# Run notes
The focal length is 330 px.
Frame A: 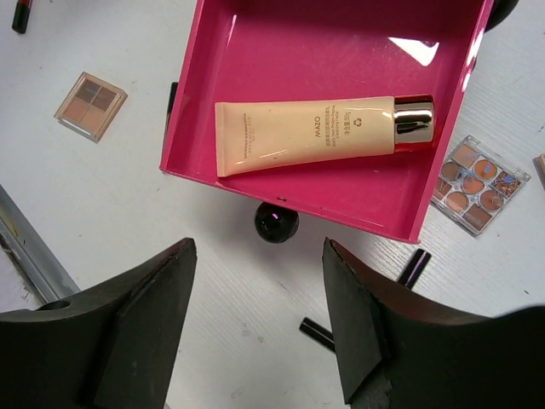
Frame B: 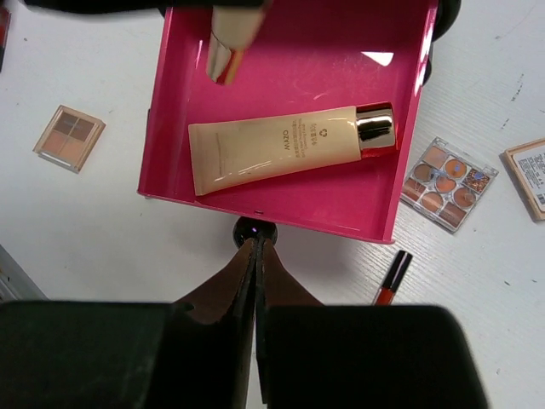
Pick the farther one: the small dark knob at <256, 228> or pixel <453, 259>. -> pixel <453, 259>
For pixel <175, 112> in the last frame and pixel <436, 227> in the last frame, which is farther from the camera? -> pixel <436, 227> in the last frame
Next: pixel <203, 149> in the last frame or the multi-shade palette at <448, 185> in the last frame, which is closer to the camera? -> pixel <203, 149> in the last frame
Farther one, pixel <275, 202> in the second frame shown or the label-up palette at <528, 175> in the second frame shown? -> label-up palette at <528, 175> in the second frame shown
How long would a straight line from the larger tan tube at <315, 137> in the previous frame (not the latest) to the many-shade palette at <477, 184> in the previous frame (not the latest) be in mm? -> 190
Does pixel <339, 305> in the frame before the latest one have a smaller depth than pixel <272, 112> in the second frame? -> yes
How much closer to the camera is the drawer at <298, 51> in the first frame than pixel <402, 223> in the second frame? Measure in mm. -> 87
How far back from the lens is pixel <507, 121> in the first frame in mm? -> 315
